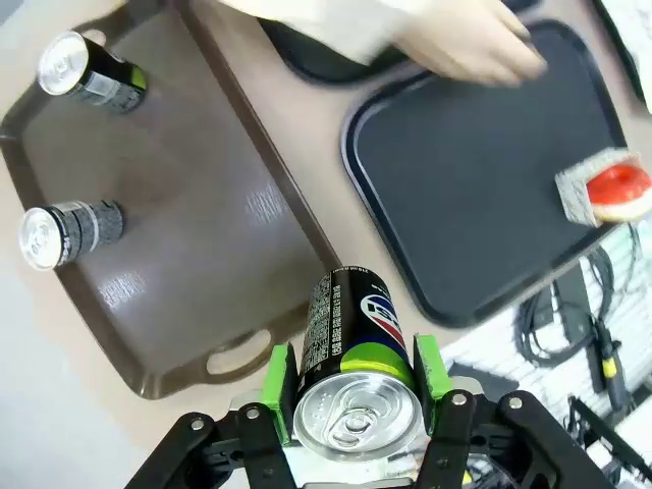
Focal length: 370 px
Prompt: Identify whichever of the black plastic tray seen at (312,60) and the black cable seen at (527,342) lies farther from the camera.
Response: black cable

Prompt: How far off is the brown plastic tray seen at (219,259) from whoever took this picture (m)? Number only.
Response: 0.364

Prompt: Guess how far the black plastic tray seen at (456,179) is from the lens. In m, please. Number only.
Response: 0.357

